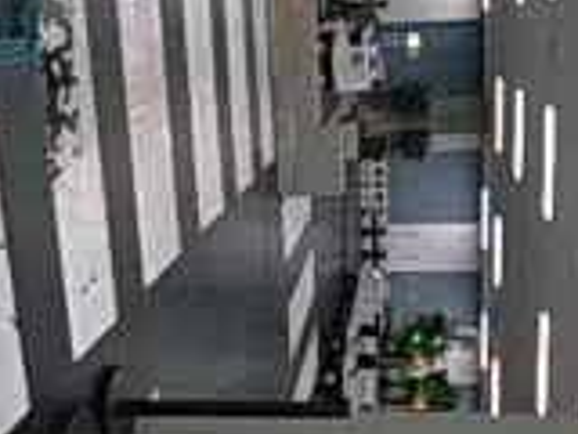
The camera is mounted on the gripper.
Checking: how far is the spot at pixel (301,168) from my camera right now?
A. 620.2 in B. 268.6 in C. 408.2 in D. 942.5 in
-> B. 268.6 in
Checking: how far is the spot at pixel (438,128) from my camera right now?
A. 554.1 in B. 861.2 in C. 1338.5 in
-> A. 554.1 in
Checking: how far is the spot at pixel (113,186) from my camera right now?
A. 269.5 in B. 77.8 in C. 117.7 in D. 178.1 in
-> C. 117.7 in
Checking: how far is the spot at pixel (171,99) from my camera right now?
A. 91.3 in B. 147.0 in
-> B. 147.0 in
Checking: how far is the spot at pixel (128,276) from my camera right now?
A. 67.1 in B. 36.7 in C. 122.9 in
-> C. 122.9 in
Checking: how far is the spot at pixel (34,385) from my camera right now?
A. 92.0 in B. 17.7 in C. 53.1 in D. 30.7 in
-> A. 92.0 in
